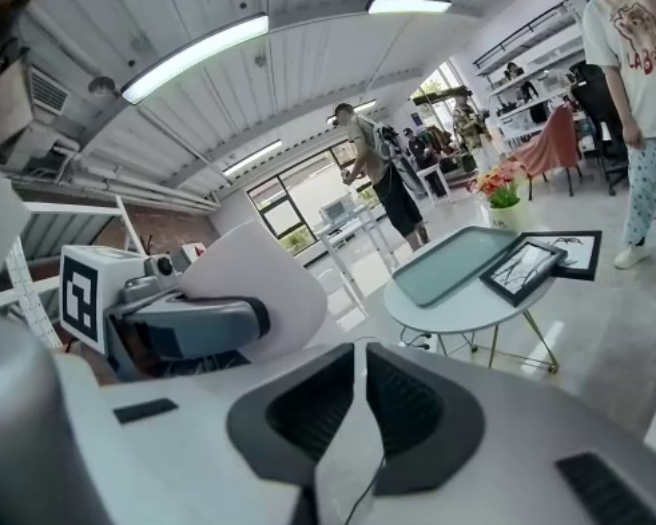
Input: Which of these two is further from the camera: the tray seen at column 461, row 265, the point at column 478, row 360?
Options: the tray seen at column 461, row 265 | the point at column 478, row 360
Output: the point at column 478, row 360
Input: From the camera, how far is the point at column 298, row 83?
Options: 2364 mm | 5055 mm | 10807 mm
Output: 2364 mm
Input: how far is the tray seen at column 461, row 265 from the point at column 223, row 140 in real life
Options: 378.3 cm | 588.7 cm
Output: 378.3 cm
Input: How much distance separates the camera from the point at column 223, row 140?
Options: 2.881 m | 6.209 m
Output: 2.881 m
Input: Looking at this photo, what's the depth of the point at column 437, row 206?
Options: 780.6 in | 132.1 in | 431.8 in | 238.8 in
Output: 132.1 in
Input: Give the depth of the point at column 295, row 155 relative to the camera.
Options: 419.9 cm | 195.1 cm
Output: 419.9 cm
